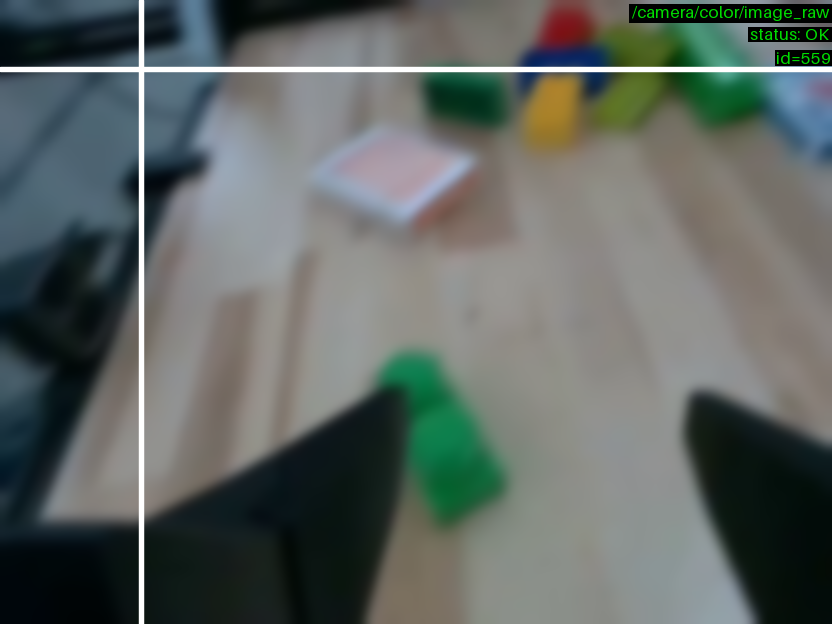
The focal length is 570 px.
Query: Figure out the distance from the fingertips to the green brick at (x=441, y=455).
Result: 10.1 cm
